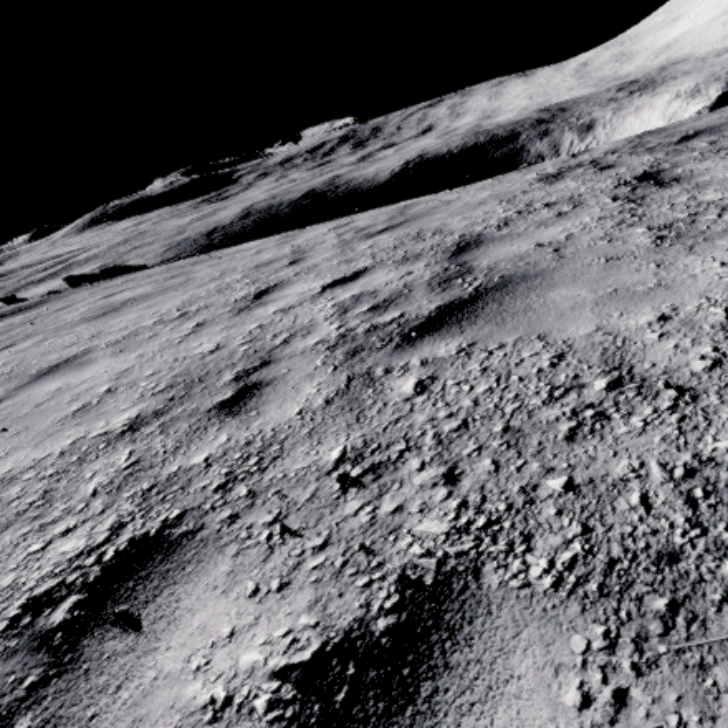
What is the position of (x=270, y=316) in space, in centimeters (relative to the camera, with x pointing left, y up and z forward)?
(81, 41, 458)

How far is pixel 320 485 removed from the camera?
2.01 m

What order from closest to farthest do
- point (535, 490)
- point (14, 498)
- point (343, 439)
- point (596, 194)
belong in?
point (535, 490) → point (343, 439) → point (14, 498) → point (596, 194)

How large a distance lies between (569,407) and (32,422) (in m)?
3.60

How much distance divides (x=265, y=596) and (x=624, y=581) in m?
0.97

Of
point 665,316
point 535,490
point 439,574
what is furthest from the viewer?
point 665,316

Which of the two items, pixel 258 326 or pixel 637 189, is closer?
pixel 258 326

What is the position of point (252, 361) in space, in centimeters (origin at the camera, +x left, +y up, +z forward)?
(76, 2, 359)

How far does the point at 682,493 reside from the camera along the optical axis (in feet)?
4.82

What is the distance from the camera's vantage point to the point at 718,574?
122 cm

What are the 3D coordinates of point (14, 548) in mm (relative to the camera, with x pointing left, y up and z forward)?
(1471, -775, 2240)

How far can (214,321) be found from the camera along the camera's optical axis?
16.5ft

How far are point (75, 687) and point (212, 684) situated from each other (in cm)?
43

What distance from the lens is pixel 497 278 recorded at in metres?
3.66

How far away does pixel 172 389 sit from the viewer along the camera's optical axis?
3531mm

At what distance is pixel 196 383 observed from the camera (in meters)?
3.51

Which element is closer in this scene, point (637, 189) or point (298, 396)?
point (298, 396)

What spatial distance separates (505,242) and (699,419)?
312 centimetres

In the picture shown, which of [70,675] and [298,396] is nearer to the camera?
[70,675]

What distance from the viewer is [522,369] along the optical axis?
93.8 inches

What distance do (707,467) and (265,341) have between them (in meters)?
2.99

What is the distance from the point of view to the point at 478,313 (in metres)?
3.18

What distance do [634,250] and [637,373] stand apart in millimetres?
1666
